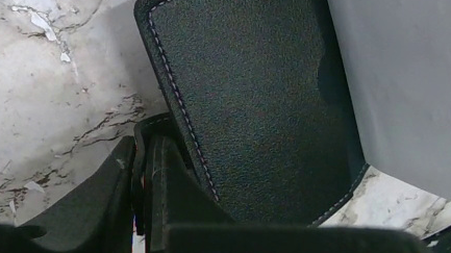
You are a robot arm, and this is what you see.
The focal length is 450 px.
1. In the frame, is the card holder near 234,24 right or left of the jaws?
right
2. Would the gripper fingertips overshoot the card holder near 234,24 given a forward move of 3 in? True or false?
true
